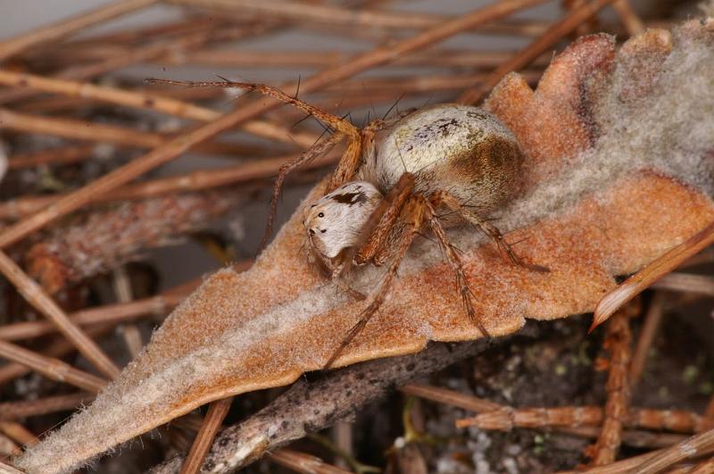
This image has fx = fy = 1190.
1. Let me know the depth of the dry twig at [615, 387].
The dry twig at [615, 387] is at a depth of 0.056 metres.
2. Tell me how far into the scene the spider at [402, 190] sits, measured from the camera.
Along the camera's viewing axis, the spider at [402, 190] is 0.050 metres out.
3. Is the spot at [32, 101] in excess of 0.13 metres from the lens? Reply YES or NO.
NO
